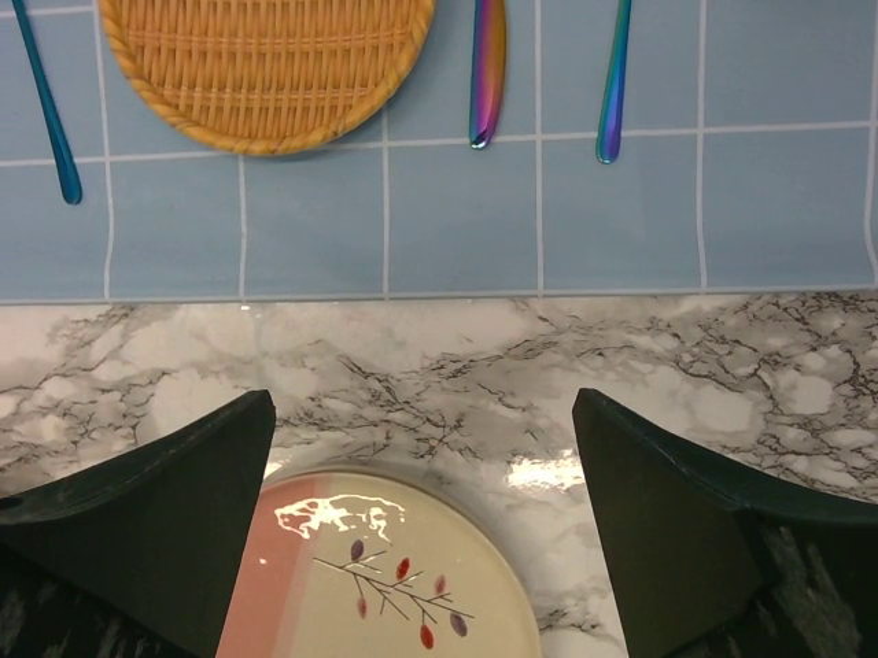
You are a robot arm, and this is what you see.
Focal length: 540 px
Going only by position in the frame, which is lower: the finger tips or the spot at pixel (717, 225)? In the frame, the finger tips appear lower than the spot at pixel (717, 225).
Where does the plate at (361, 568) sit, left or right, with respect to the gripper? My answer: left.
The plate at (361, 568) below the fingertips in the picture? Yes.
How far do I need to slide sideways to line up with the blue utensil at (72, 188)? 21.0 cm to the left.
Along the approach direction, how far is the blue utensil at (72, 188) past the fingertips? The blue utensil at (72, 188) is 18.6 cm ahead.
